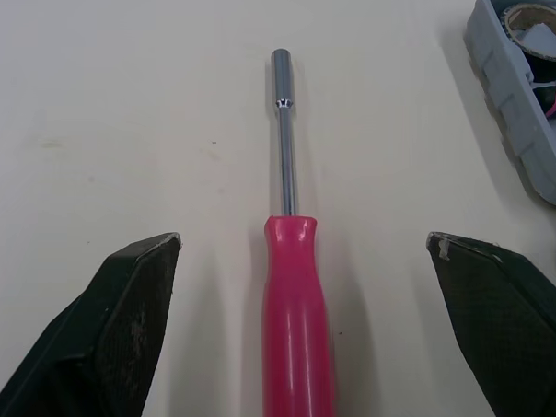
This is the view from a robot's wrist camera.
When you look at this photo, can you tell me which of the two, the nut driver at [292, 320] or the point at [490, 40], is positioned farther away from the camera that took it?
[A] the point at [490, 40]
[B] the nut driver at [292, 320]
[A] the point at [490, 40]
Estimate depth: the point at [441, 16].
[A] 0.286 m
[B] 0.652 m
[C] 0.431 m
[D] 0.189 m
[D] 0.189 m
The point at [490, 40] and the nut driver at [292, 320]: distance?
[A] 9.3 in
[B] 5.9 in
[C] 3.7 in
[B] 5.9 in
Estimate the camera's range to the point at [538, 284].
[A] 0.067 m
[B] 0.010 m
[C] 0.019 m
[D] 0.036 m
[A] 0.067 m
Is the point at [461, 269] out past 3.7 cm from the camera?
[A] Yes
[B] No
[A] Yes
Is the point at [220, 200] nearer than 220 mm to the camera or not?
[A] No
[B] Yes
[B] Yes
